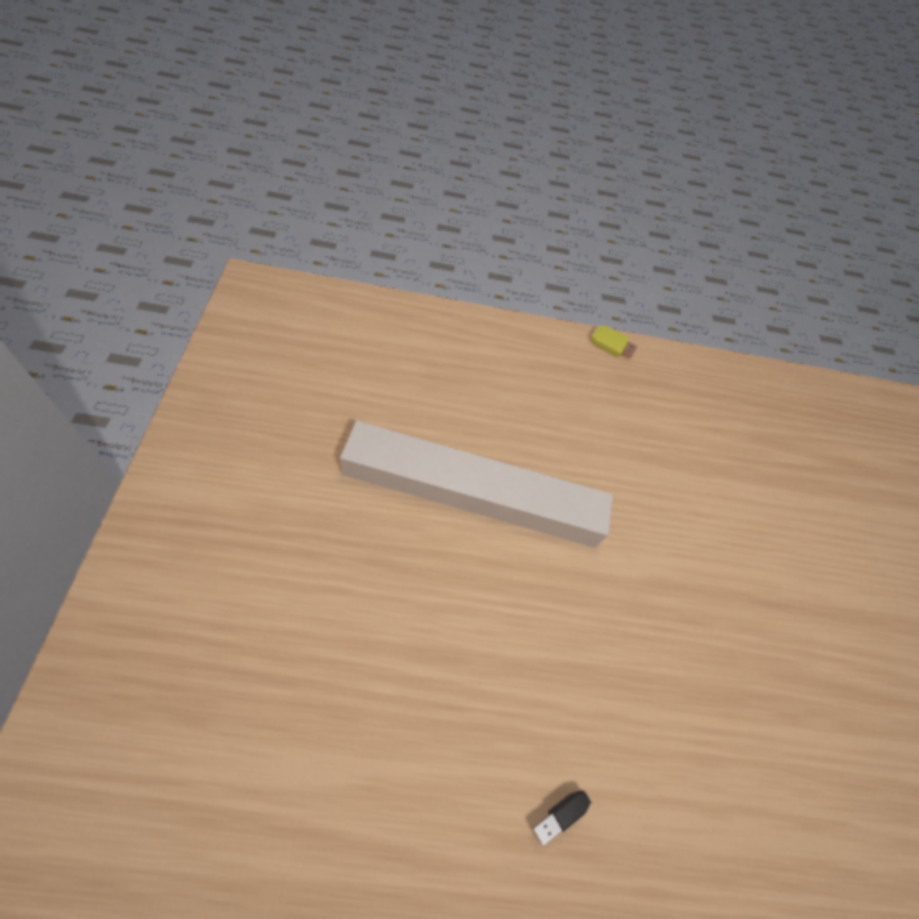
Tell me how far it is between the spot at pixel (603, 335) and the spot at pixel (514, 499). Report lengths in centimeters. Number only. 18.6
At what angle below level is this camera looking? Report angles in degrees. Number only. 59
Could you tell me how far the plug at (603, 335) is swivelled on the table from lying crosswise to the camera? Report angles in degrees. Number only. 30
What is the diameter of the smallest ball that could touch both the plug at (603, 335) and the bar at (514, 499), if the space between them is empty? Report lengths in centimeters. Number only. 14.3
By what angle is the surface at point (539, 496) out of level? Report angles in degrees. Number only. 0
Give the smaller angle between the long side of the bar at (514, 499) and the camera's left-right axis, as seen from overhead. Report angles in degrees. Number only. 14
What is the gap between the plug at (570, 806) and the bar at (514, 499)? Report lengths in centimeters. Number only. 14.1
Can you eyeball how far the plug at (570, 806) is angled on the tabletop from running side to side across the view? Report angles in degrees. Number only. 32
